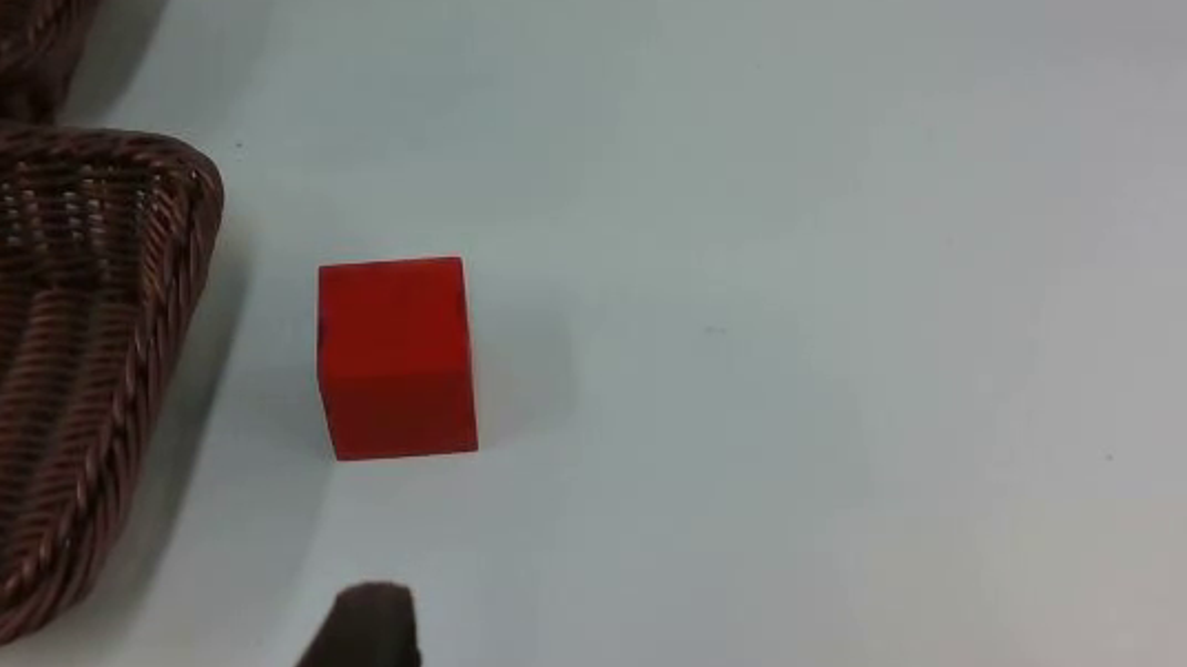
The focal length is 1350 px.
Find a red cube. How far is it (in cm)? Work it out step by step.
Position in the image: (395, 360)
Edges: (387, 263), (401, 457)
Span in the image = √((401 − 387)² + (457 − 263)²) = 195 px
Real span ≈ 6.7 cm
Depth = focal length × real span / span in the image = 1350 × 6.7 / 195 = 46.4 cm
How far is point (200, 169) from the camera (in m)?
0.467
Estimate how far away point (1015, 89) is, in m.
0.570
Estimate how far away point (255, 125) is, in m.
0.581
